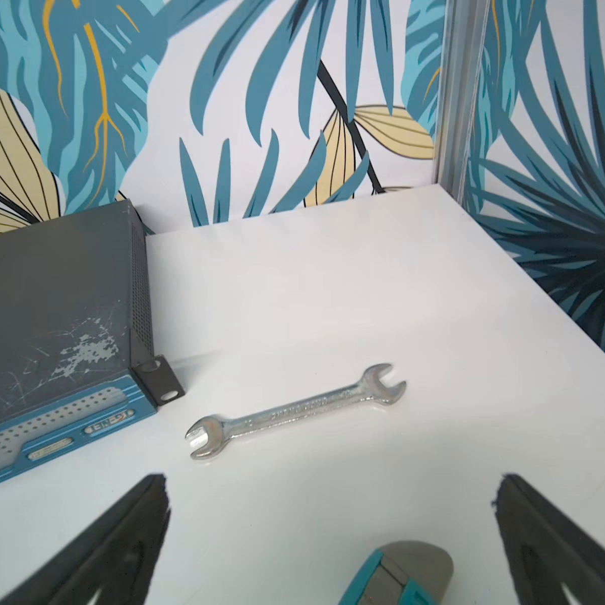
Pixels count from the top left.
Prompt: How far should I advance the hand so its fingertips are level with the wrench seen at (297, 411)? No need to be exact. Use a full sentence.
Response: Along the tool axis, the wrench seen at (297, 411) sits beyond the tool tip by 12 centimetres.

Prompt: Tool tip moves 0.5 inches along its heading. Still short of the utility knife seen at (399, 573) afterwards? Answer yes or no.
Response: Yes.

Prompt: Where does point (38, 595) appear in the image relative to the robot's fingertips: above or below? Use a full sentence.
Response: In the image, point (38, 595) is below the robot's fingertips.

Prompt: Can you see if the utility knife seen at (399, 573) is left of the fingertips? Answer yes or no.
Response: No.

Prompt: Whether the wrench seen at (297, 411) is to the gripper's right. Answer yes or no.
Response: No.

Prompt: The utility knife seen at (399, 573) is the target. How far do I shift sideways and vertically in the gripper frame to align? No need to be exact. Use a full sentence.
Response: The sideways and vertical offset from the gripper's axis to the utility knife seen at (399, 573) is 3 centimetres to the right and 9 centimetres down.

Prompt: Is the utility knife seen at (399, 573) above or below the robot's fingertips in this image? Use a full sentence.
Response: The utility knife seen at (399, 573) appears below the robot's fingertips in the image.

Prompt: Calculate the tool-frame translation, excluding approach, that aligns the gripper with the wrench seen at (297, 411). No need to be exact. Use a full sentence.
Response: The in-plane displacement from the gripper axis to the wrench seen at (297, 411) amounts to 2 centimetres to the left and 8 centimetres down.

